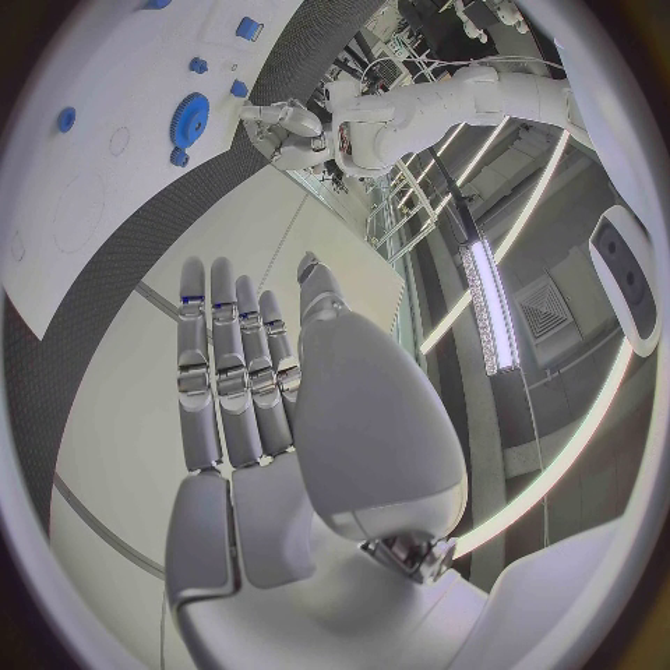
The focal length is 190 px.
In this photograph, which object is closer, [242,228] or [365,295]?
[242,228]

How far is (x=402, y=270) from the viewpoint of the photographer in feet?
9.06

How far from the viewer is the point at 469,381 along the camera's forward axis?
1.74 meters

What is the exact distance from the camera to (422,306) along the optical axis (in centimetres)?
254.2

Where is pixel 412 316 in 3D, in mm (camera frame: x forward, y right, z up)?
(2518, 1183, 211)

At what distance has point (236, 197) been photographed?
0.99 meters

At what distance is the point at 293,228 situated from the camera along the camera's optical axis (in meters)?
1.15

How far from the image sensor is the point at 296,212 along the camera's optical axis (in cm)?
113.7

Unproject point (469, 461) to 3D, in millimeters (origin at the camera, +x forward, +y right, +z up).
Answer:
(1437, 1427, -1027)

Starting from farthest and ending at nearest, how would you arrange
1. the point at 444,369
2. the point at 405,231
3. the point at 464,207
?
the point at 405,231
the point at 444,369
the point at 464,207

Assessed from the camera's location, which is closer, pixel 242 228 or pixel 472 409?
pixel 242 228

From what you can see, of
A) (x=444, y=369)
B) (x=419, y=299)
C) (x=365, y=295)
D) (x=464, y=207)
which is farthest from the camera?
(x=419, y=299)

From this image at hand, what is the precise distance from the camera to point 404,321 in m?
2.45

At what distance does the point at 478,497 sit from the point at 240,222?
2688mm

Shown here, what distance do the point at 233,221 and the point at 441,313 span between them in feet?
8.04

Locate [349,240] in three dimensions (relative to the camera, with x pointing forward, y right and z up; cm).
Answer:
(125.6, 14.6, 52.7)

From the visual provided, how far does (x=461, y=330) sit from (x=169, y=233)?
2.62 meters

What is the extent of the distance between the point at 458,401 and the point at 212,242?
99.08 inches

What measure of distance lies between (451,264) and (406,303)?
812mm

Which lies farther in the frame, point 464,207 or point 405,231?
point 405,231

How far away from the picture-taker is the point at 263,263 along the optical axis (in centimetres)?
109.3

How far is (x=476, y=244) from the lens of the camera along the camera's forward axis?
51.9 cm

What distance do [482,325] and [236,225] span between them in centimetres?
128.6
